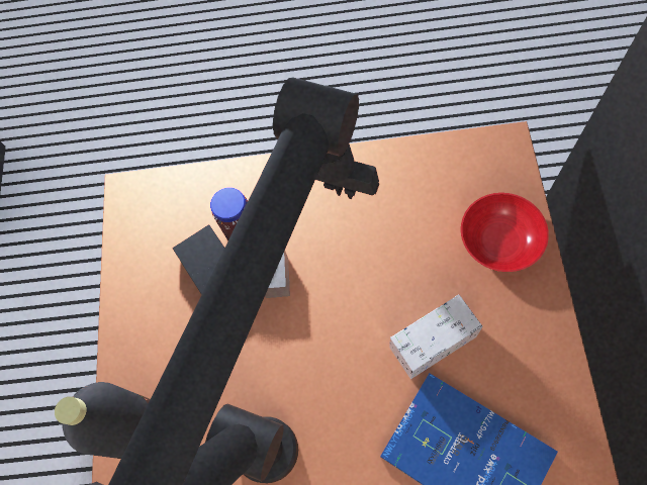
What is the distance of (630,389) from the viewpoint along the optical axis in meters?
1.141

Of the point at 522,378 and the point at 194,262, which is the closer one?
the point at 522,378

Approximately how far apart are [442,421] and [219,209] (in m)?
0.476

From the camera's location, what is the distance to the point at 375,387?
991 mm

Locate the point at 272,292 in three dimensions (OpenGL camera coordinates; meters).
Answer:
(-0.084, -0.083, -1.034)

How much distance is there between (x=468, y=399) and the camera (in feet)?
3.140

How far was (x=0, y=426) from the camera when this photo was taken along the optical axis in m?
1.904

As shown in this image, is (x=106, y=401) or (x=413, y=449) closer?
(x=106, y=401)

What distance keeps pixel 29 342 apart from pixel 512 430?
1617 millimetres

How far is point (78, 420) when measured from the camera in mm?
709

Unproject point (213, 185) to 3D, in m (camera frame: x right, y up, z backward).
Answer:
(-0.202, 0.105, -1.151)

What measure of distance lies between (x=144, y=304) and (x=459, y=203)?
0.575 metres

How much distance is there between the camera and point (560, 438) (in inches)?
37.01

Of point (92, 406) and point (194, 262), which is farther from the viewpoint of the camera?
point (194, 262)

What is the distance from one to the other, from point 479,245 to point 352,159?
0.348m

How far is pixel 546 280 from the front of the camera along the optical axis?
1031mm

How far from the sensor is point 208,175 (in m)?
1.159
